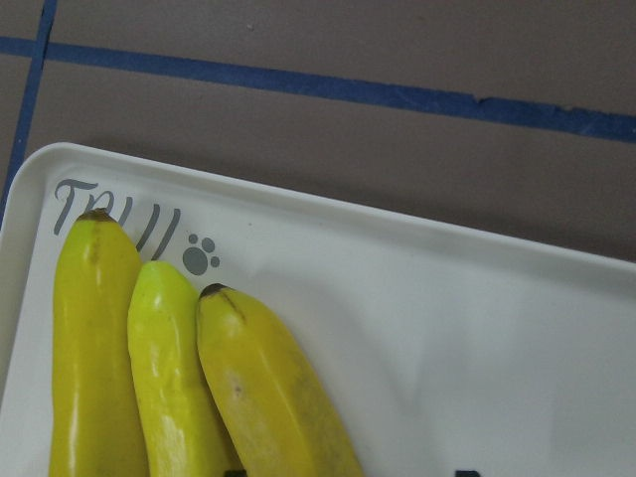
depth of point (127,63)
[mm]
Point (127,63) sits about 238 mm away.
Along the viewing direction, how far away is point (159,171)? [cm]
Around 21.9 cm.
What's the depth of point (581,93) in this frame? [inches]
Roughly 6.8 in.
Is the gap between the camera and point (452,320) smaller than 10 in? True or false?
True
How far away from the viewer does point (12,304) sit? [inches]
Around 9.8 in.
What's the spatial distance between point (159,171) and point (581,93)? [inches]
About 7.1 in apart.
